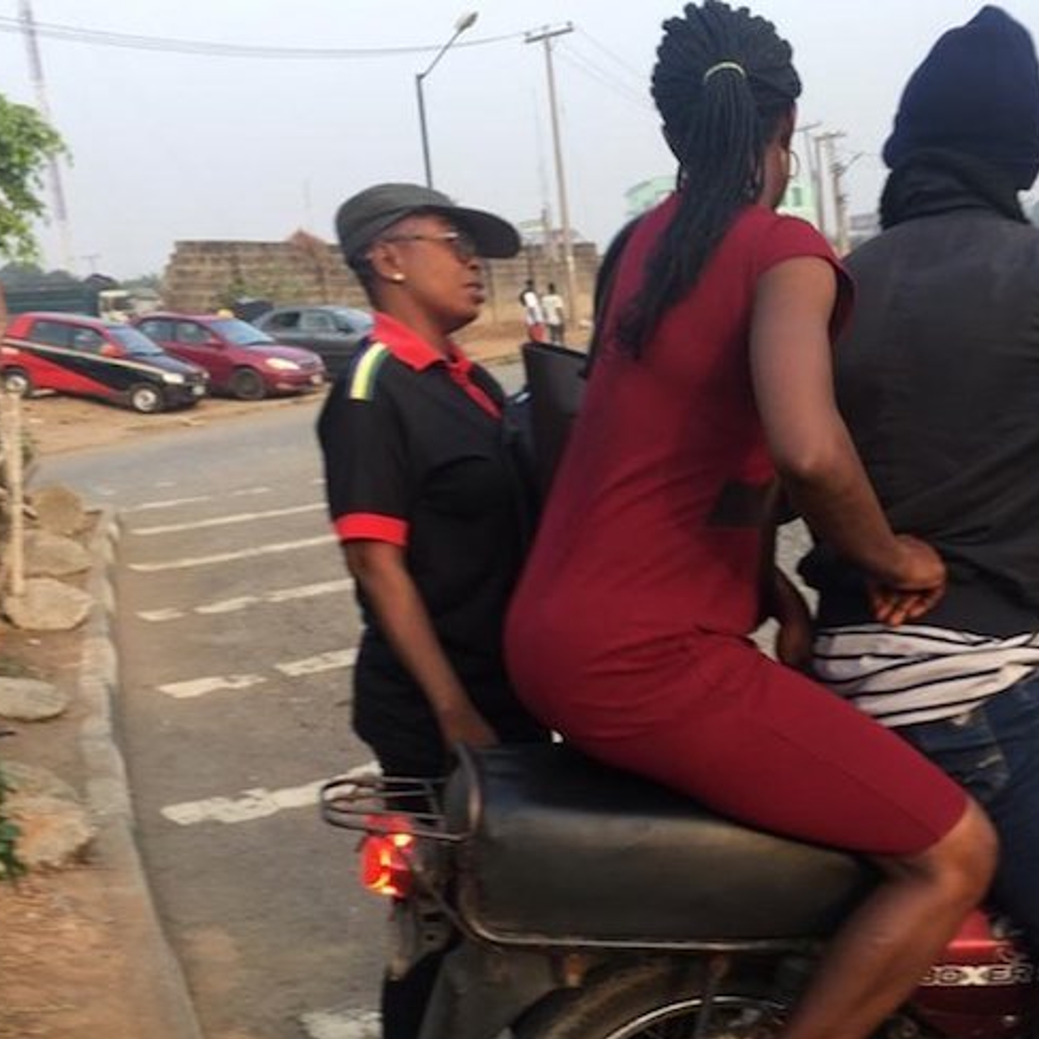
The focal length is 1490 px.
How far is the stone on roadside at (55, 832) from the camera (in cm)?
459.8
